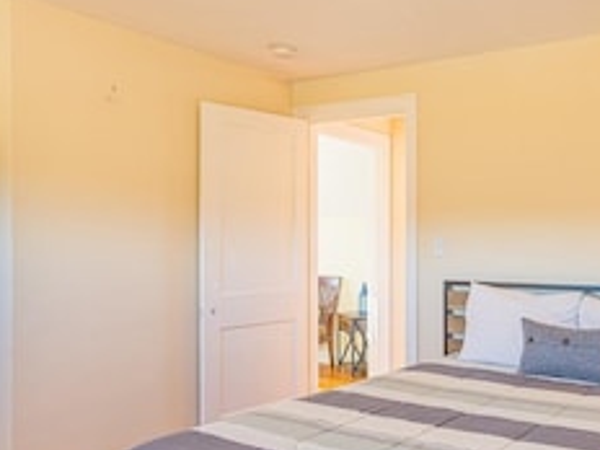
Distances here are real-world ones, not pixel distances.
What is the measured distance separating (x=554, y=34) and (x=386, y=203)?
2604 millimetres

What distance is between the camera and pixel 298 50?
390 centimetres

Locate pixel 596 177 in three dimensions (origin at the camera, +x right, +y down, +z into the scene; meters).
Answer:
(1.63, -0.26, 3.30)

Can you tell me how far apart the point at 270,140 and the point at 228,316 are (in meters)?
1.17

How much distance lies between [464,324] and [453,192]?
2.67 ft

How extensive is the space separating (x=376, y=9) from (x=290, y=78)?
60.2 inches

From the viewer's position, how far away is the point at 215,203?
3.98 m

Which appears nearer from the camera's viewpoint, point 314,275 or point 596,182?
point 596,182

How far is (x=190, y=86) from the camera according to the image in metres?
4.01

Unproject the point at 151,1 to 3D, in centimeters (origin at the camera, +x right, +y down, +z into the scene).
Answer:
(-66, -105, 325)

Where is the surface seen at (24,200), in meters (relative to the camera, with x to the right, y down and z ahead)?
(-1.25, -0.10, 3.29)

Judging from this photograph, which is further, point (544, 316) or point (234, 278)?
point (234, 278)

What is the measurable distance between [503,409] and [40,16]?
2802 mm

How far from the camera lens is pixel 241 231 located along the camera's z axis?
13.5ft

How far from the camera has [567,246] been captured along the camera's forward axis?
11.1 ft

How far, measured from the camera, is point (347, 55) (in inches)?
156

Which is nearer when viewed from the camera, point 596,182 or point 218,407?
point 596,182

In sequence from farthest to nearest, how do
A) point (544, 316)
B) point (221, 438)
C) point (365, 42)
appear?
1. point (365, 42)
2. point (544, 316)
3. point (221, 438)

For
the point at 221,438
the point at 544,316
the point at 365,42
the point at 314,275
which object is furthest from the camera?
the point at 314,275

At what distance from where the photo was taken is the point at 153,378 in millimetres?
3772

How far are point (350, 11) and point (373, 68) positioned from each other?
1026 millimetres

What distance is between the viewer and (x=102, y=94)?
360 cm

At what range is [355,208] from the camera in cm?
639
